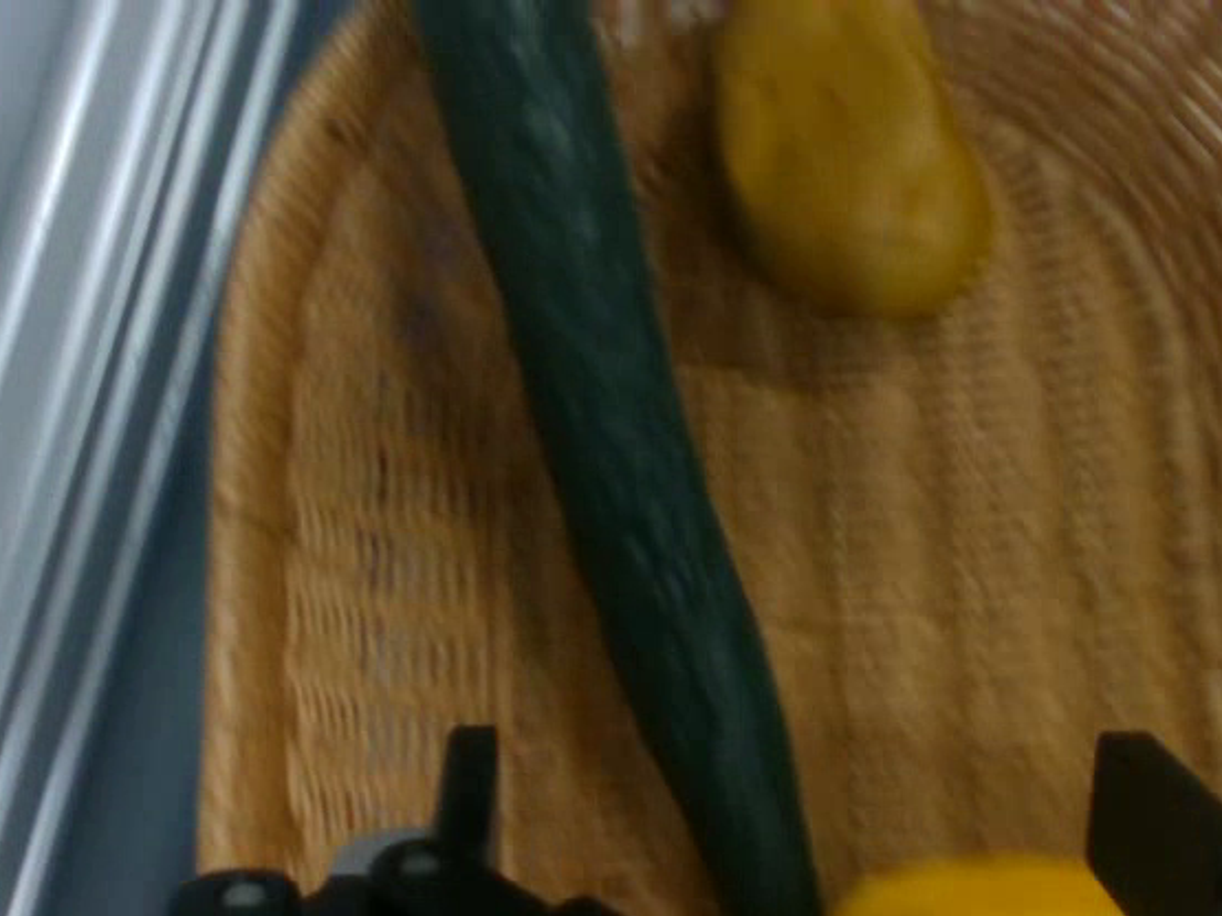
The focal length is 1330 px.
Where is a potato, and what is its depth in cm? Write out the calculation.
Pixel: (848, 155)
Endpoints: (723, 158), (976, 158)
Size in the image = 976 - 723 = 253 px
Actual size ~ 5.6 cm
Depth = focal length * actual size / size in the image = 1330 * 5.6 / 253 = 29.4 cm
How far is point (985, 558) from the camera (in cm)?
31.8
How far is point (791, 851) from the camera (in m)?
0.289
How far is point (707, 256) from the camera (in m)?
0.348
